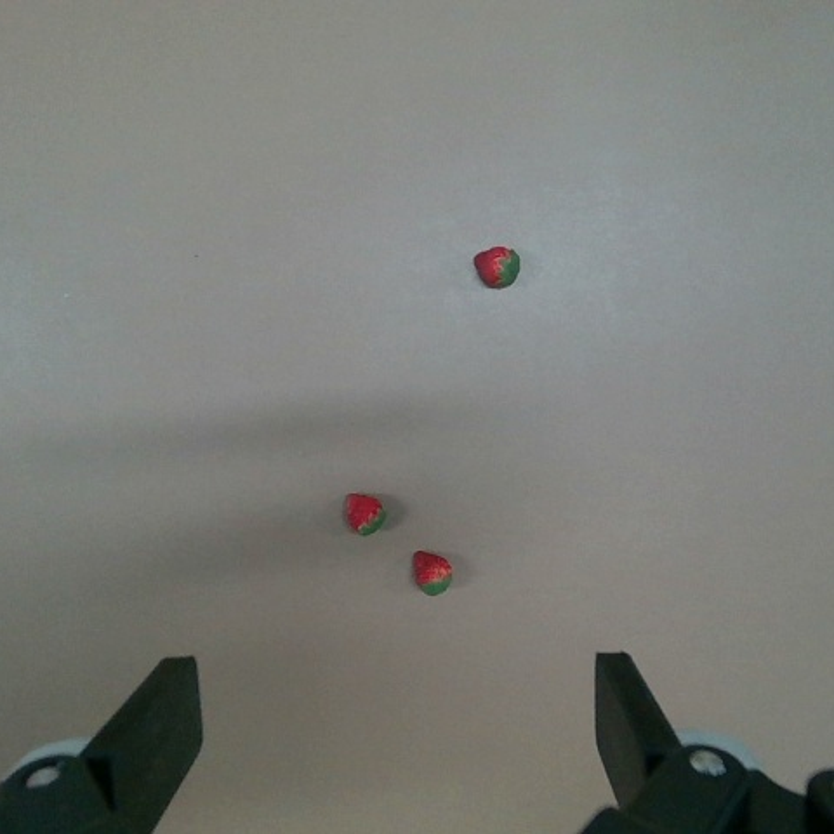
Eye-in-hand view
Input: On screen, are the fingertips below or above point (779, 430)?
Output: Below.
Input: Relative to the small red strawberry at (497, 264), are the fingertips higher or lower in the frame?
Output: Lower.
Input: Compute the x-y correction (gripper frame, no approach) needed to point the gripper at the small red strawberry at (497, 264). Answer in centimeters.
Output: Right by 5.8 cm and up by 13.8 cm.
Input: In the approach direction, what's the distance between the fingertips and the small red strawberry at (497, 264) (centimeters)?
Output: Around 38.6 cm.
